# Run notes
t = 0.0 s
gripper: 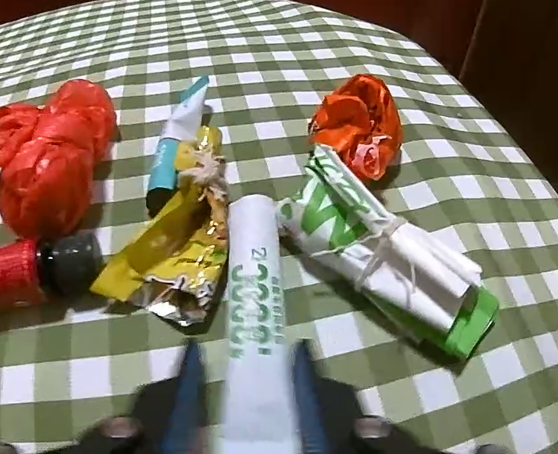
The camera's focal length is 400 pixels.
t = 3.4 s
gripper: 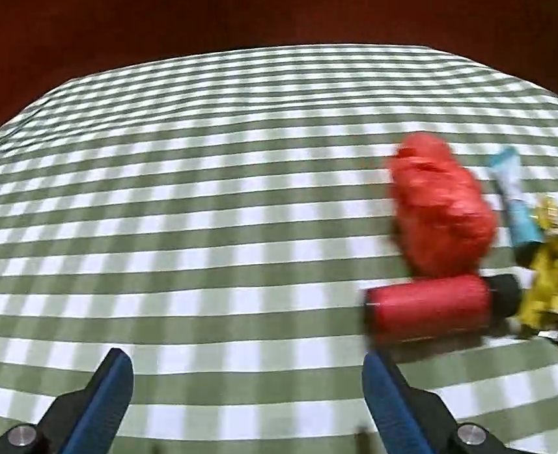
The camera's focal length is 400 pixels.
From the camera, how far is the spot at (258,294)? 18.4 cm
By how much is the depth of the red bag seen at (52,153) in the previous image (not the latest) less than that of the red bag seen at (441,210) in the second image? 3.8 cm
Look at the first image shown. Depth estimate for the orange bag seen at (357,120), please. 16.3 cm
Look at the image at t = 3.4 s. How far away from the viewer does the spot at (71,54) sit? 110.6 cm
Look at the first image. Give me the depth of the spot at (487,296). 13.0 cm
